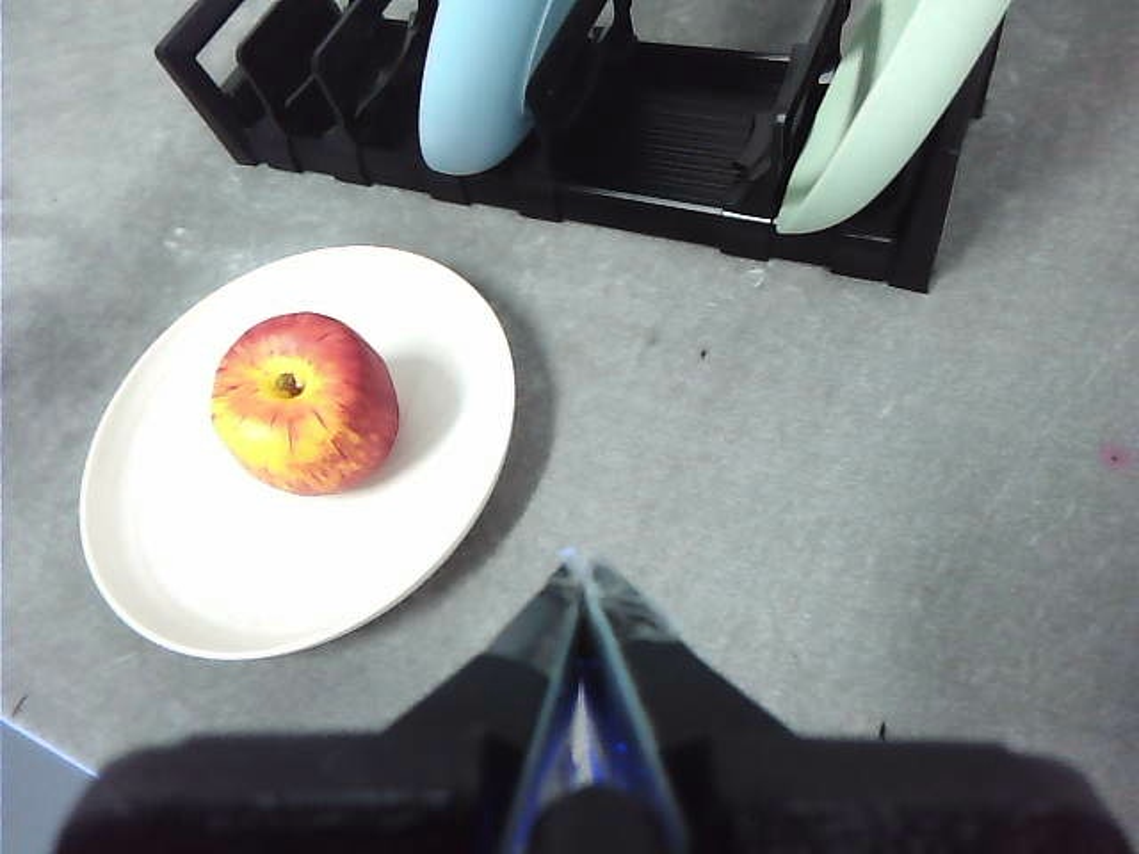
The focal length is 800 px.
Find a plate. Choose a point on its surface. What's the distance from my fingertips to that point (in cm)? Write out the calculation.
Where the fingertips would meet: pixel (583, 579), depth ≈ 13.4 cm
Plate: pixel (219, 564), depth ≈ 34.4 cm
Ahead = object depth − fingertip depth = 34.4 − 13.4 = 21.0 cm
Right of the fingertips ≈ -15.5 cm
Down from the fingertips ≈ 3.4 cm
Straight-line distance = √(ahead² + right² + down²) = √(21.0² + (-15.5)² + 3.4²) = 26.3 cm
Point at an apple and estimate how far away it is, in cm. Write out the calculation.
Pixel: (306, 410)
Edge pixels: (239, 338), (372, 472)
Size in the image = √((372 − 239)² + (472 − 338)²) = 189 px
Actual size ≈ 7.4 cm
Depth = focal length × actual size / size in the image = 800 × 7.4 / 189 = 31.3 cm
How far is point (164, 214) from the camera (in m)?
0.481
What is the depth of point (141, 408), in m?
0.380
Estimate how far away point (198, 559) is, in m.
0.347
